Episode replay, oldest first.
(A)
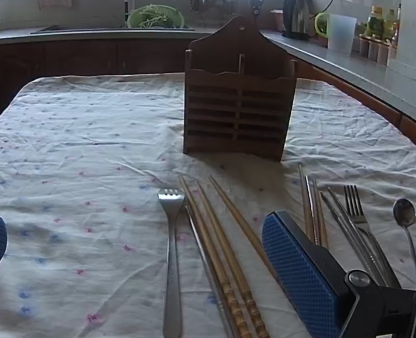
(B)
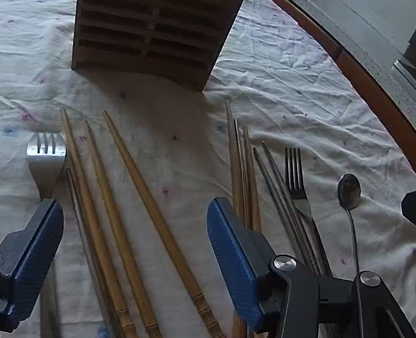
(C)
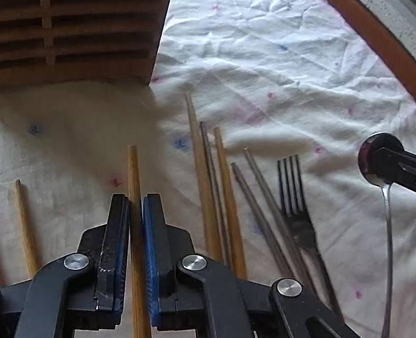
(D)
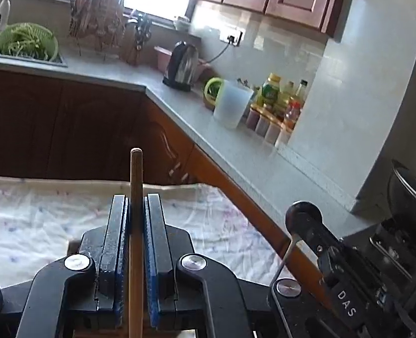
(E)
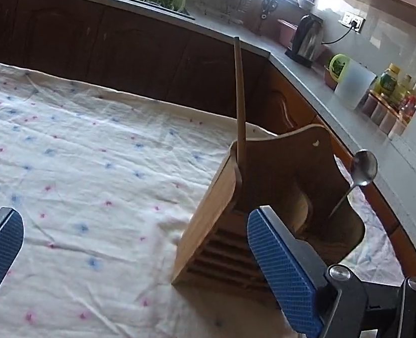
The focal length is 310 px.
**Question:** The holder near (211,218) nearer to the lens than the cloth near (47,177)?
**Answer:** yes

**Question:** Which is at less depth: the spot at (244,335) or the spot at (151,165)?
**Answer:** the spot at (244,335)

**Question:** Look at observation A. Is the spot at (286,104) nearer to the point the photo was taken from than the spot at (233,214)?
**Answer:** no

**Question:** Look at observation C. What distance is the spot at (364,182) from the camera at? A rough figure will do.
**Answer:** roughly 24 cm

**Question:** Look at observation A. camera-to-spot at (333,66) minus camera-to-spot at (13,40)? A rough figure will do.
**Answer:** roughly -25 cm

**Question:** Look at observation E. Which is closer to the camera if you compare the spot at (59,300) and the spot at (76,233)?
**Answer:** the spot at (59,300)

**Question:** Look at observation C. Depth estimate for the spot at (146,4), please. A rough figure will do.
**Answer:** roughly 16 cm

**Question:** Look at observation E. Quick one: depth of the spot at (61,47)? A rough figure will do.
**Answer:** roughly 106 cm

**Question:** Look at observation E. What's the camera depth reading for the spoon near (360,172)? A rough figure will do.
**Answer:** roughly 30 cm

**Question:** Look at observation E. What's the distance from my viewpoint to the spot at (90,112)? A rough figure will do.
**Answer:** roughly 46 cm

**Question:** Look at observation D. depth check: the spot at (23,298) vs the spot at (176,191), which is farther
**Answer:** the spot at (176,191)

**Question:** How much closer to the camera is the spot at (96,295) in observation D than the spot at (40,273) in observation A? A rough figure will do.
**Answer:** 14 cm

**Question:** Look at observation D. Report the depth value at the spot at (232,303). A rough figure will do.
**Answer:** roughly 7 cm

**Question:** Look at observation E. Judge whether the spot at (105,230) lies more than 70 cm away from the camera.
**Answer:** no

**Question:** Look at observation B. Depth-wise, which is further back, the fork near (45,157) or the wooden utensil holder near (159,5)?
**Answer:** the wooden utensil holder

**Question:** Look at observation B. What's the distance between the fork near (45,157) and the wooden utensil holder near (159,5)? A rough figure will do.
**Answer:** roughly 16 cm

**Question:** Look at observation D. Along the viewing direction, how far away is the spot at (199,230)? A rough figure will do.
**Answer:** roughly 64 cm

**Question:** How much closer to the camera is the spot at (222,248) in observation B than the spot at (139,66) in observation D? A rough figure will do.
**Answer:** 150 cm

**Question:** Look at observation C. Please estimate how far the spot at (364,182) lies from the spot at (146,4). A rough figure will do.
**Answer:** roughly 22 cm

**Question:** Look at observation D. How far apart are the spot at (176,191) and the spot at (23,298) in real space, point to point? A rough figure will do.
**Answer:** roughly 64 cm

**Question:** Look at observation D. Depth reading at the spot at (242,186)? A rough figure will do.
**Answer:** roughly 84 cm

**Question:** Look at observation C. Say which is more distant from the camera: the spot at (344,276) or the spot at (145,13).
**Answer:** the spot at (344,276)

